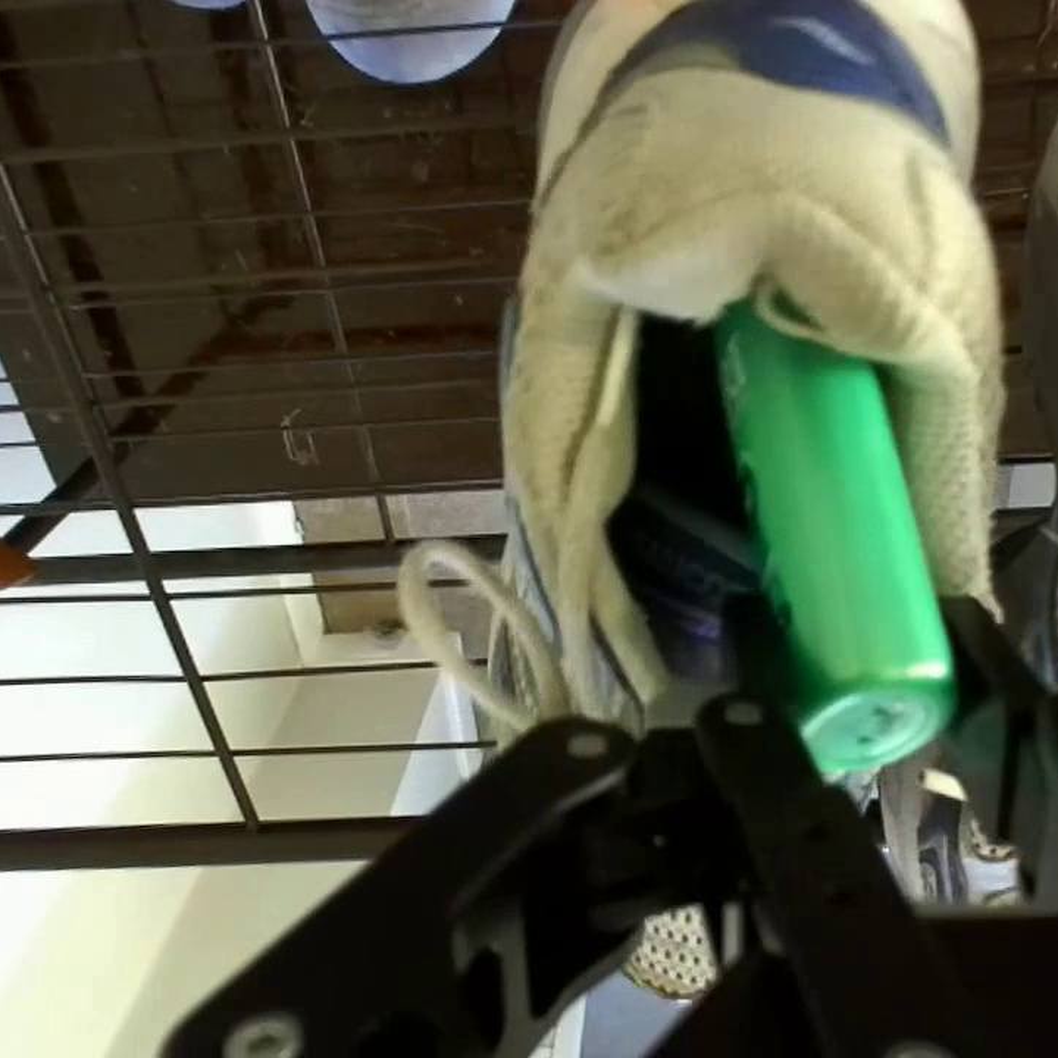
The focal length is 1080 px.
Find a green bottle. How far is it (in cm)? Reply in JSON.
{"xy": [838, 506], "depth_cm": 15.2}
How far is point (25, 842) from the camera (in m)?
0.358
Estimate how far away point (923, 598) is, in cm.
14.8
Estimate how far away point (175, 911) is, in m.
1.238
